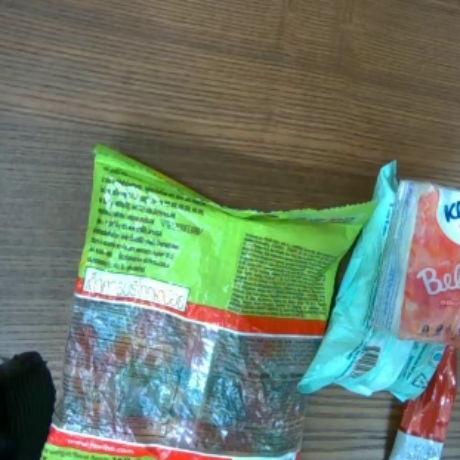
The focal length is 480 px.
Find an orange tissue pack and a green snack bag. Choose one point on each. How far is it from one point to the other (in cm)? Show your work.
Orange tissue pack: at (448, 261), depth ~ 21.8 cm
Green snack bag: at (195, 340), depth ~ 23.3 cm
Difference in the image plane ~ 12.5 cm
Depth difference = 23.3 - 21.8 = 1.5 cm
Total distance = sqrt(difference in the image plane**2 + depth difference**2) = sqrt(12.5**2 + 1.5**2) = 12.6 cm
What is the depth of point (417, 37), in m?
0.287
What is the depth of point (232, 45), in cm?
25.8
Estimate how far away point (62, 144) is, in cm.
23.7
